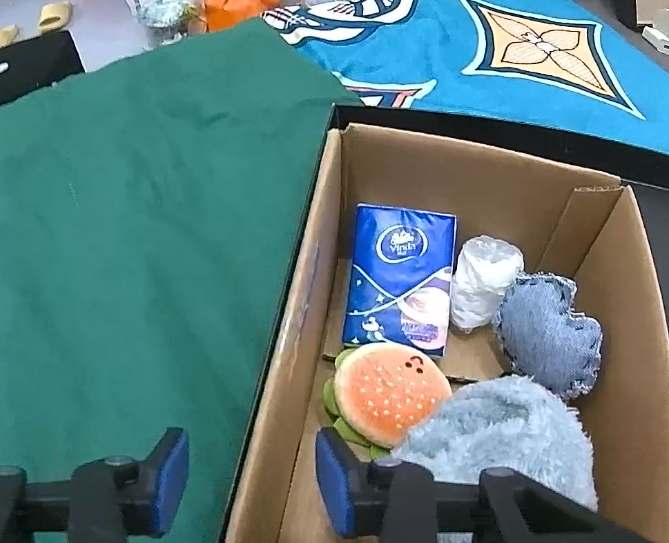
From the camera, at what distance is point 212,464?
0.742 feet

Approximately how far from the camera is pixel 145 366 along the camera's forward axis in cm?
25.6

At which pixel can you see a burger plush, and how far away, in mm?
(389,392), 209 mm

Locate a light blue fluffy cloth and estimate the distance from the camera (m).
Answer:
(503, 437), 0.148 m

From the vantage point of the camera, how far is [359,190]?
0.789ft

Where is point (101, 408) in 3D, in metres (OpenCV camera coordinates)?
(-0.120, 0.071, 0.241)

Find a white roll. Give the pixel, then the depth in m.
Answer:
[486,281], 0.232 m

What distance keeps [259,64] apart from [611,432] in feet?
1.27

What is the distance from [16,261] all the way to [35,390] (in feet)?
0.34

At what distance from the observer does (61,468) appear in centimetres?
22.0

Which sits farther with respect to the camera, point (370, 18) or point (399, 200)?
point (370, 18)

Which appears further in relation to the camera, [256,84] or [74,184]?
[256,84]

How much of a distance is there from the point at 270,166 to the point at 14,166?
214 millimetres

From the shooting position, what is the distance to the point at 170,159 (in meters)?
0.35

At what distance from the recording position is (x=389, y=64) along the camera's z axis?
1.390 ft

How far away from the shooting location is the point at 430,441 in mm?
161

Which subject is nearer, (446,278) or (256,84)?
(446,278)

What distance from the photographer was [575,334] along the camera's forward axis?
0.20m

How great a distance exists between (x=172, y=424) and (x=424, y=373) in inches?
4.91

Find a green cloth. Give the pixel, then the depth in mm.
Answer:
(20, 271), 295 mm

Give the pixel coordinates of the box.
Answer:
(282,340)

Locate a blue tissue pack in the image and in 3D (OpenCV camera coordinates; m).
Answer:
[403, 278], at (0.031, 0.003, 0.231)

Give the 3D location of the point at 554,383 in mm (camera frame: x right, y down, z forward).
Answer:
(97, 46, 207)
